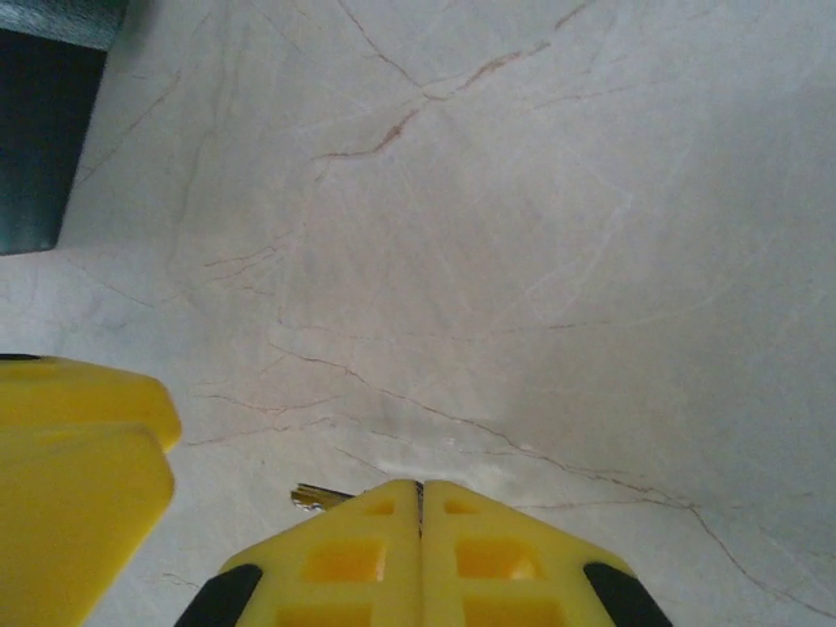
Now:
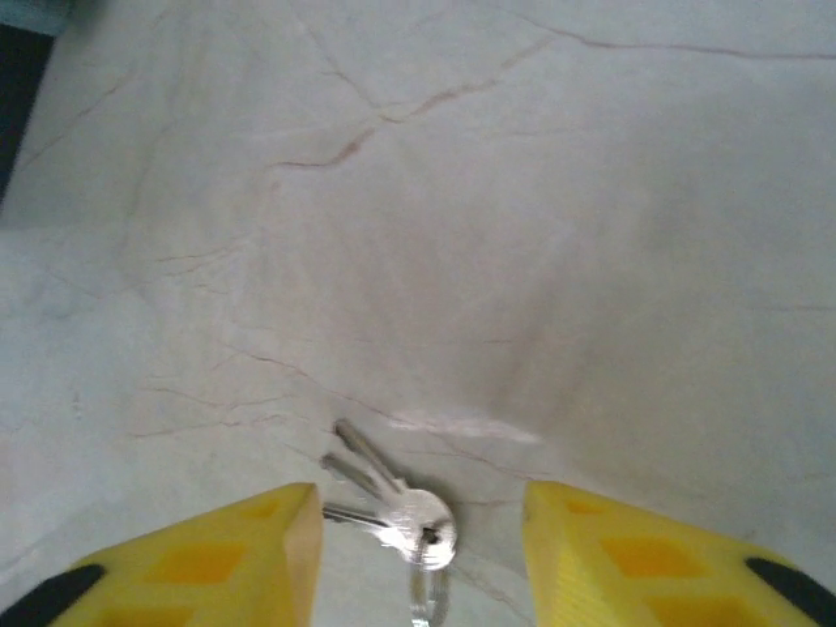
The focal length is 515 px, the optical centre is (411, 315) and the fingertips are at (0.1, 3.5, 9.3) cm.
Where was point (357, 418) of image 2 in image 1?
[408, 418]
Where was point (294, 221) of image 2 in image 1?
[338, 214]
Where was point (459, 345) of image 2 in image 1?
[517, 333]
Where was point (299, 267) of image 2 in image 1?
[346, 261]
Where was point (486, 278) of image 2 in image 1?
[545, 258]
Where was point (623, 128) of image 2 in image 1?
[697, 77]
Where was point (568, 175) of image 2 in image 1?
[633, 137]
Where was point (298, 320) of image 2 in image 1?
[346, 317]
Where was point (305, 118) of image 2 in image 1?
[346, 105]
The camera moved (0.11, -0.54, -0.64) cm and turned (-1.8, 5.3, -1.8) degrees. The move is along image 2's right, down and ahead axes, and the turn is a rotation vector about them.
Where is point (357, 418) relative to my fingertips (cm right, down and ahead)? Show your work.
Same point in image 1: (408, 418)
Lens distortion: small
Without the rotation = (408, 418) rotated by (1.8, -5.3, 1.8) degrees = (357, 401)
Disparity in y = 401 − 418 = -17 px
Pixels from centre = 401 − 315 = 86 px
Depth = (focal length × move down − pixels from centre × move ahead) ÷ disparity = (515 × (-0.54) − 86 × (-0.64)) ÷ (-17) = (-278.1 − (-55.04)) ÷ (-17) = -223.06 ÷ (-17) = 13.1 cm
Right of the camera = (x − centre x) × depth ÷ focal length = (357 − 411) × 13.1 ÷ 515 = -1.4 cm
Down from the camera = (y − centre y) × depth ÷ focal length = (418 − 315) × 13.1 ÷ 515 = 2.6 cm
From the fingertips = (right, down, depth) − fingertips = (-1.4, 2.6, 13.1) − (0.1, 3.5, 9.3) = (-1.5, -0.9, 3.8) cm
If I closed now, would that point be between the fingertips? no
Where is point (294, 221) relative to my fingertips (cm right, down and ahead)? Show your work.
Same point in image 1: (338, 214)
Lens distortion: small
Without the rotation = (338, 214) rotated by (1.8, -5.3, 1.8) degrees = (292, 192)
Disparity in y = 192 − 221 = -29 px
Pixels from centre = 192 − 315 = -123 px
Depth = (focal length × move down − pixels from centre × move ahead) ÷ disparity = (515 × (-0.54) − (-123) × (-0.64)) ÷ (-29) = (-278.1 − 78.72) ÷ (-29) = -356.82 ÷ (-29) = 12.3 cm
Right of the camera = (x − centre x) × depth ÷ focal length = (294 − 411) × 12.3 ÷ 515 = -2.8 cm
Down from the camera = (y − centre y) × depth ÷ focal length = (221 − 315) × 12.3 ÷ 515 = -2.2 cm
From the fingertips = (right, down, depth) − fingertips = (-2.8, -2.2, 12.3) − (0.1, 3.5, 9.3) = (-2.9, -5.7, 3.0) cm
If I closed now, would that point be between the fingertips? no
